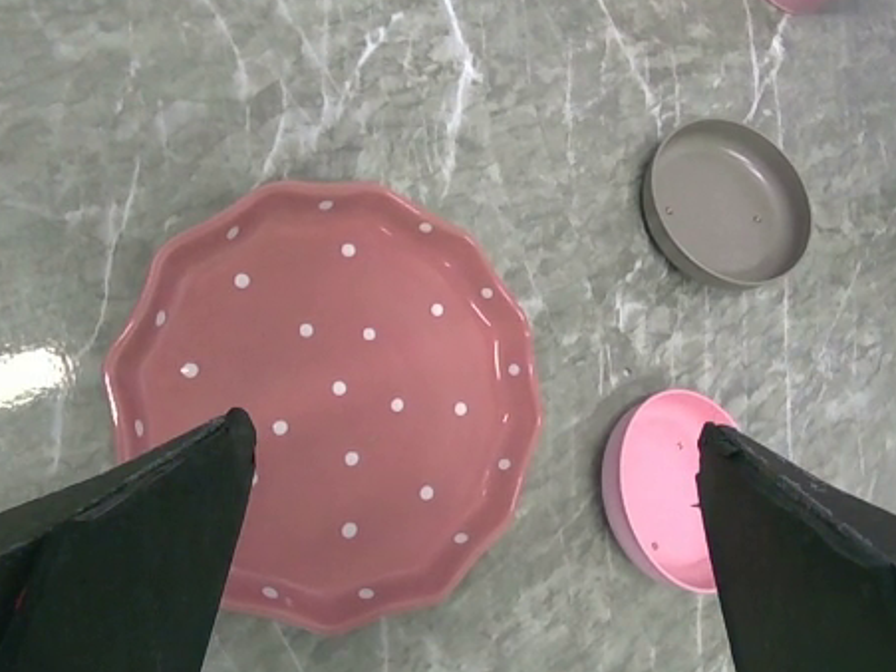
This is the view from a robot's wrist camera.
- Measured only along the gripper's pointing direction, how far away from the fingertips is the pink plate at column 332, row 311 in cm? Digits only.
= 15.6
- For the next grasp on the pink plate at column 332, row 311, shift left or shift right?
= left
